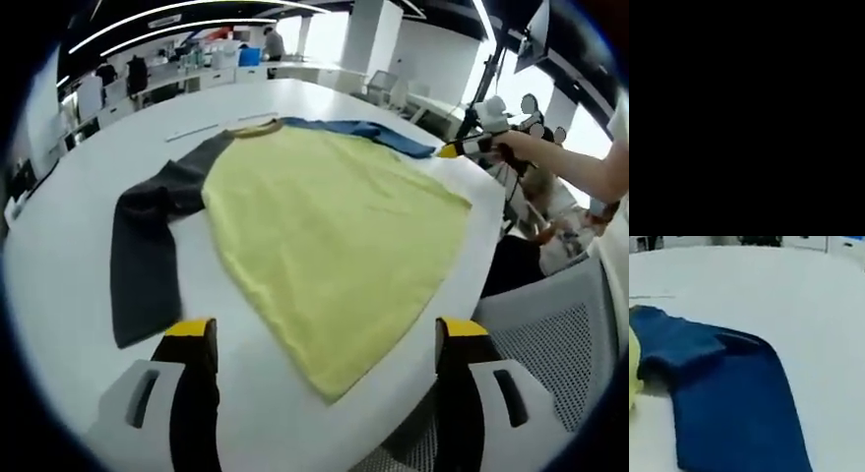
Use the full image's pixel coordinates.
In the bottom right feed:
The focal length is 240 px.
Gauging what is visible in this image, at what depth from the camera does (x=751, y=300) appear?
43.6cm

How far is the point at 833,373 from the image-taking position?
263mm

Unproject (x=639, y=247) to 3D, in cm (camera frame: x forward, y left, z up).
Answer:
(277.1, 137.3, 146.8)

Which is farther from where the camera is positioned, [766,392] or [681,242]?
[681,242]

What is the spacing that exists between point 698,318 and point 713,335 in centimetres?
9.1

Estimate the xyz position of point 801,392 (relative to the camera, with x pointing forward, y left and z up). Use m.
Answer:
(0.235, -0.055, -0.038)

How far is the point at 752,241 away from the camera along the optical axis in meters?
3.068

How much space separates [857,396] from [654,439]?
20.3 cm

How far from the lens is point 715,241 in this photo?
2.393 meters

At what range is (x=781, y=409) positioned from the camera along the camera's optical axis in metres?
0.206

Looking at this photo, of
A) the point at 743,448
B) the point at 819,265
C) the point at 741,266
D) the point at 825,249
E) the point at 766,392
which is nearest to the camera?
the point at 743,448

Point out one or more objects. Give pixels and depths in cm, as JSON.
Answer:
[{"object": "blue sleeve", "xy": [731, 410], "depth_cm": 20.7}]

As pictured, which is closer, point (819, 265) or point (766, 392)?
point (766, 392)

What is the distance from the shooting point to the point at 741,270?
61.2 centimetres

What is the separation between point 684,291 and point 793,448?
1.352 feet

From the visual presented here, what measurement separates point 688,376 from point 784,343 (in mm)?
137

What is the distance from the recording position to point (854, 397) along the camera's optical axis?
231mm

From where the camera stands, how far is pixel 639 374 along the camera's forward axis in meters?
0.246
